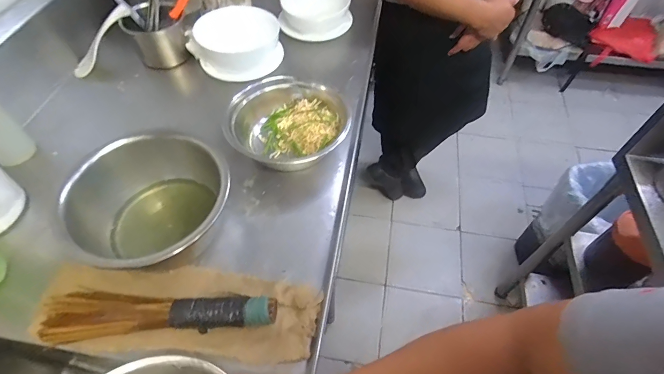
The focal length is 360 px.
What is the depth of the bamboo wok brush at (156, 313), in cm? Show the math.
Edges: (40, 322), (277, 302)
Real span across the line of sight ≈ 32.4 cm
Span in pixels = √((277 - 40)² + (322 - 302)²) = 238 px
Depth = focal length · real span / span in pixels = 360 · 32.4 / 238 = 49.0 cm
